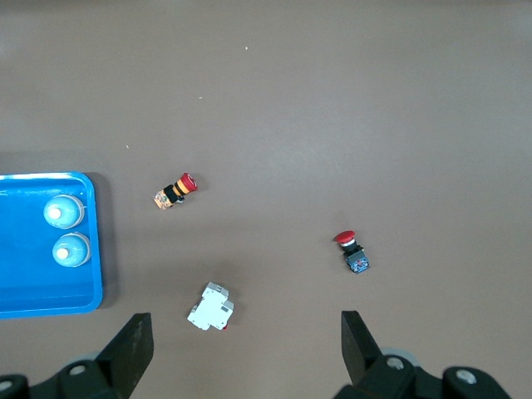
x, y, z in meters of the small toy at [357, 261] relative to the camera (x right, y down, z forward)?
(0.172, 0.116, 0.614)
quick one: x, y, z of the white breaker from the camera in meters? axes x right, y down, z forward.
(-0.102, 0.208, 0.598)
